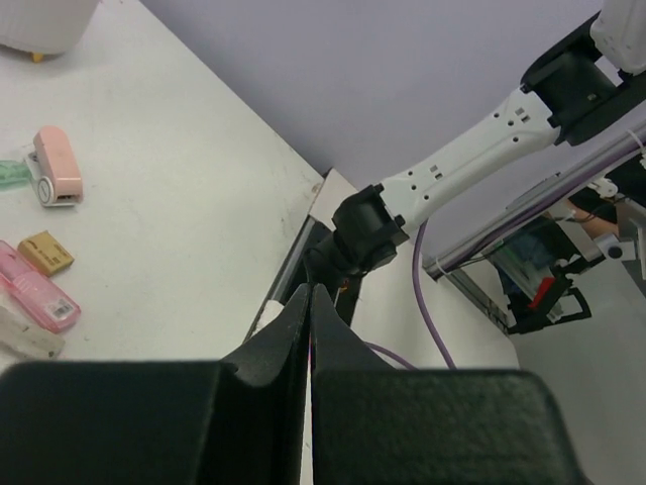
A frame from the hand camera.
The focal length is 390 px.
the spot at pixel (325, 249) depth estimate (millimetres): 502
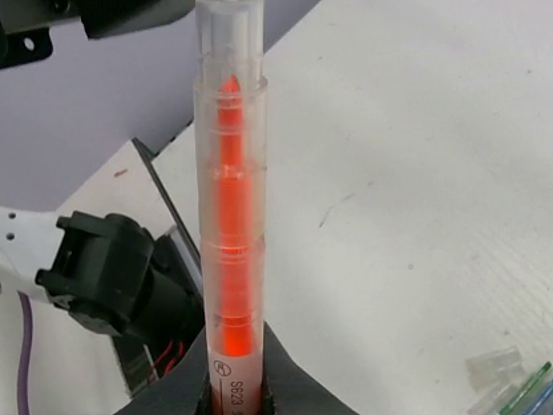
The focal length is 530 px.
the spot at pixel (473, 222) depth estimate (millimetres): 402
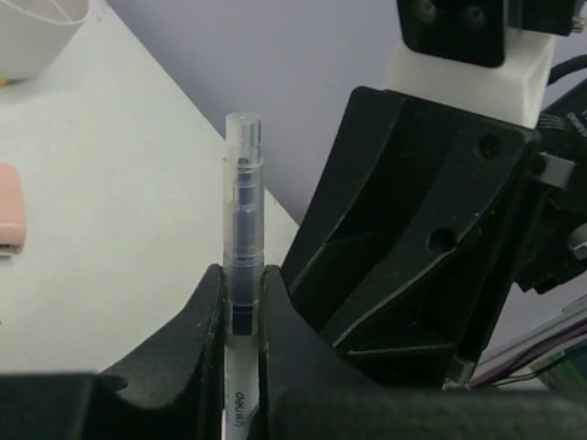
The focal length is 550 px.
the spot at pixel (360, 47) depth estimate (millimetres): 736
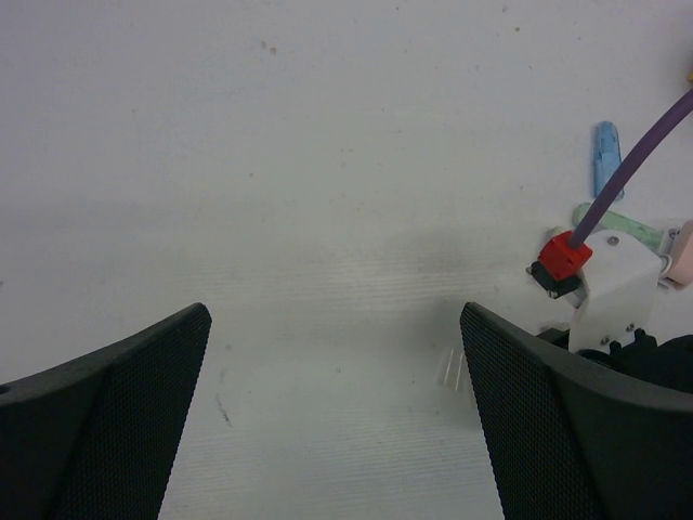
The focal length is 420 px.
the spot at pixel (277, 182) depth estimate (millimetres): 383
